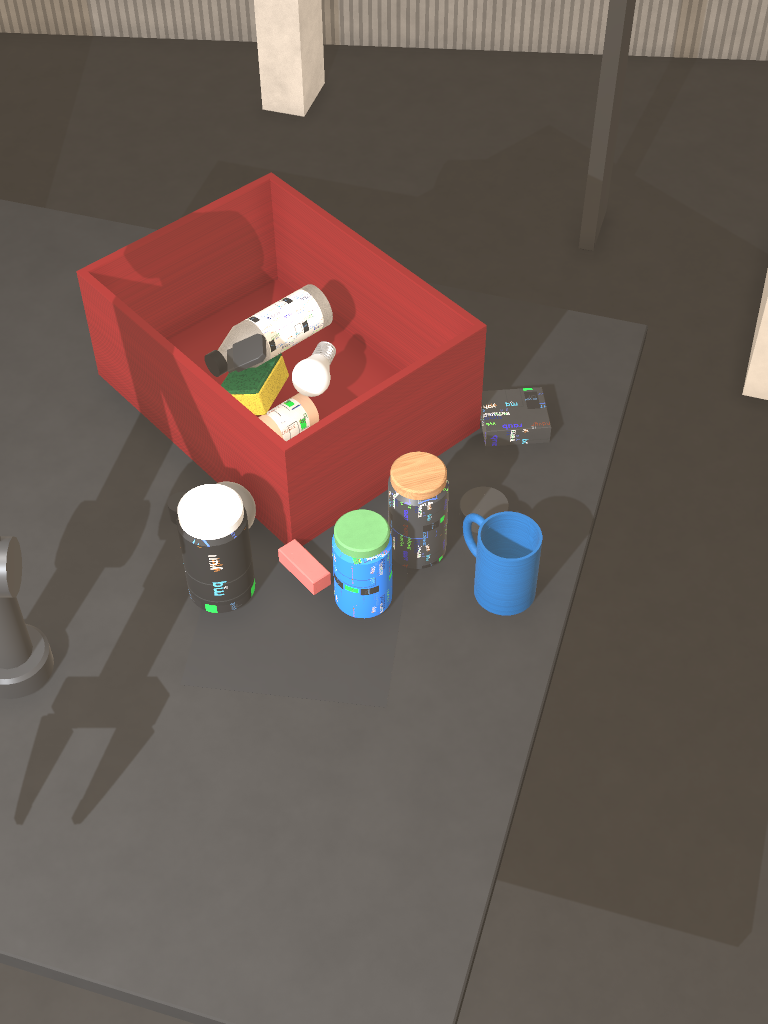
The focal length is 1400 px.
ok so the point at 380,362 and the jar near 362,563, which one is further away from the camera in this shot the point at 380,362
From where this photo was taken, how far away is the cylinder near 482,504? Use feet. 5.4 ft
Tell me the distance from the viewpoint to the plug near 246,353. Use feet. 5.4 ft
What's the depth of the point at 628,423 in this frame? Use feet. 9.5 ft
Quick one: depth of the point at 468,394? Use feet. 5.5 ft
